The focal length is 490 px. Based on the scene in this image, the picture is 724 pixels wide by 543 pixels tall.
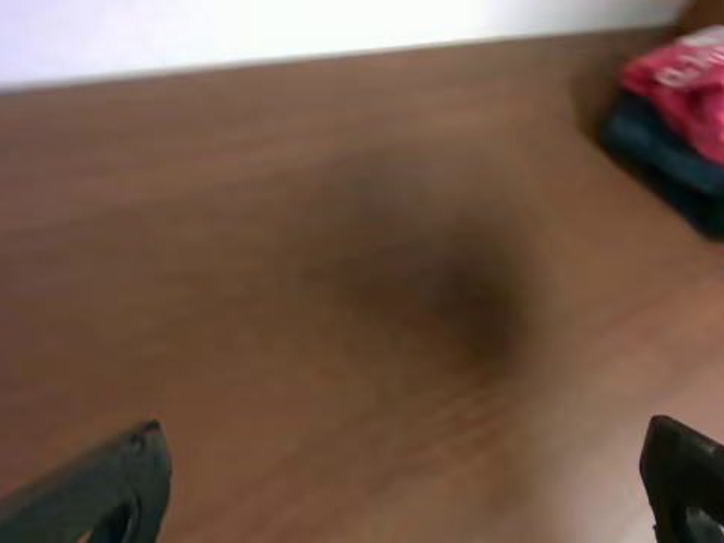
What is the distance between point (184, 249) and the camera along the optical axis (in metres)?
0.378

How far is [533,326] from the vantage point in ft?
1.315

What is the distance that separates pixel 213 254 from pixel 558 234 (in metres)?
0.318

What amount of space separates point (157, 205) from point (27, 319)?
11.7 cm

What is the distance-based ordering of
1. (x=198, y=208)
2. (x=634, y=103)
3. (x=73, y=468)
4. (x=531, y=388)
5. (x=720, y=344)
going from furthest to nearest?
(x=634, y=103)
(x=720, y=344)
(x=198, y=208)
(x=531, y=388)
(x=73, y=468)

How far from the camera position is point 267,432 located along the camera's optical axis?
315mm

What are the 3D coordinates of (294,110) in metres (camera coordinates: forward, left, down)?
(0.487, 0.064, -0.157)

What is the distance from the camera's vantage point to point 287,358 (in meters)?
0.345

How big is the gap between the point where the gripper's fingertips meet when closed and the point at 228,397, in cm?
25.1

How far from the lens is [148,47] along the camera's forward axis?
1.499 ft

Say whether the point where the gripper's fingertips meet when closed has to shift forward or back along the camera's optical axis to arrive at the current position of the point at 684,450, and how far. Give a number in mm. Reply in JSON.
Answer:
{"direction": "back", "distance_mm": 18}

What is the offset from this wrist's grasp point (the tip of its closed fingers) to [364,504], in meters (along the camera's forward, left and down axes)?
(0.206, 0.006, 0.109)

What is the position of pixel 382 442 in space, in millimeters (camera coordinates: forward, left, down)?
(324, -14, 113)

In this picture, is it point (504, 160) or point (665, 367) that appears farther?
point (504, 160)

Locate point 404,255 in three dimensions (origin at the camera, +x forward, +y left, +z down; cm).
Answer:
(41.5, -3.7, -1.3)

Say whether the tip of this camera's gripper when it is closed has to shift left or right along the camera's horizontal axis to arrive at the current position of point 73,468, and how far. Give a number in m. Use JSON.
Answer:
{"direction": "left", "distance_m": 0.051}

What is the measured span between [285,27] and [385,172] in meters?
0.185

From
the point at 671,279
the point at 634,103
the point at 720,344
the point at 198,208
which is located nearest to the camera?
the point at 198,208

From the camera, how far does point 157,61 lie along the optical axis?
1.547ft

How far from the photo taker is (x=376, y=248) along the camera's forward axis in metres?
0.413

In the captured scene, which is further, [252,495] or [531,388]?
[531,388]

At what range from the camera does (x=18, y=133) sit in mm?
406

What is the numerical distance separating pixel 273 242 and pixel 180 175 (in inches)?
3.84

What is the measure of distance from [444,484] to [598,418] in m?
0.140

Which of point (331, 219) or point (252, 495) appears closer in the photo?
point (252, 495)

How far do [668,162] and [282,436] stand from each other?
0.505m

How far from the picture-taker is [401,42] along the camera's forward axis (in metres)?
0.587
